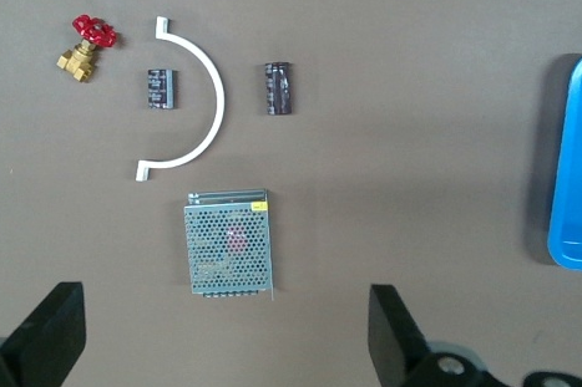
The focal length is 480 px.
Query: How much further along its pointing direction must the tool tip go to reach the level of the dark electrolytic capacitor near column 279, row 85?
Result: 42 cm
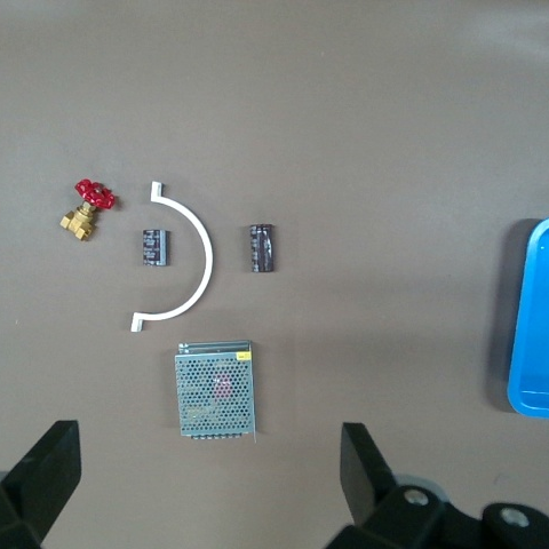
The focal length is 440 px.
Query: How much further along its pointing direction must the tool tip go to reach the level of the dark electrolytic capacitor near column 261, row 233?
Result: 42 cm
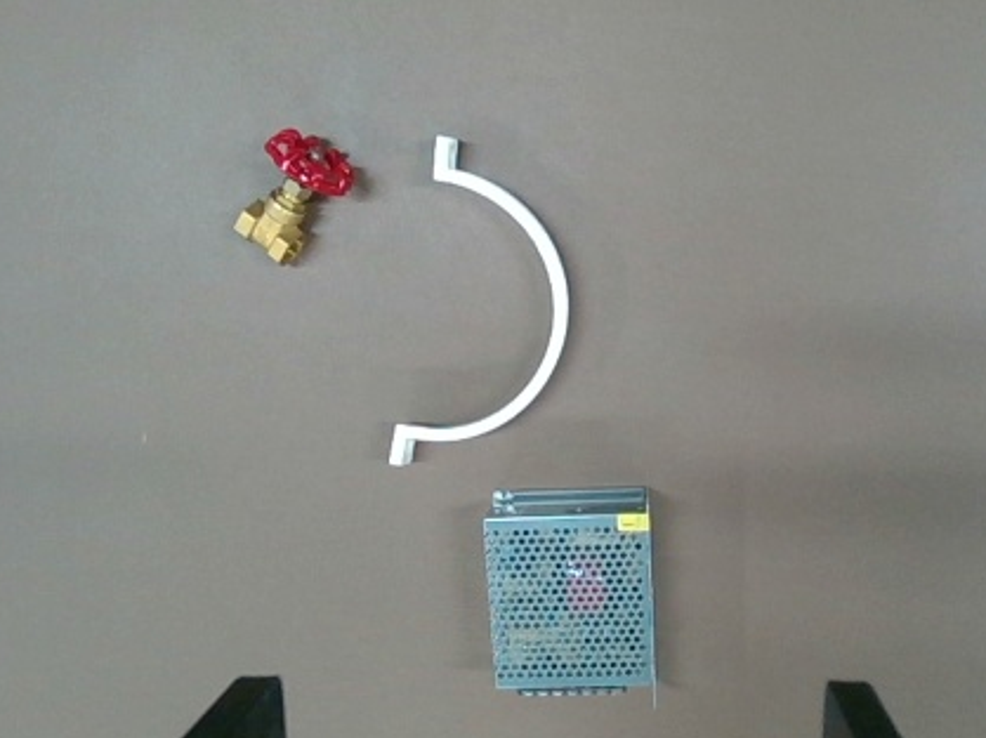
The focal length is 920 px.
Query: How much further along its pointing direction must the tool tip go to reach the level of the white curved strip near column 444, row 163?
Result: 38 cm
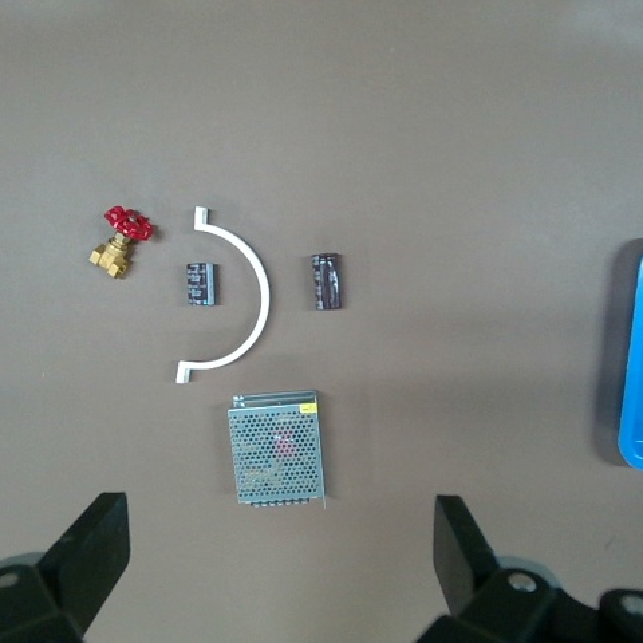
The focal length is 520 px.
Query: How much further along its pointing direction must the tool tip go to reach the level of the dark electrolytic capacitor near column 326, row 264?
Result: 42 cm
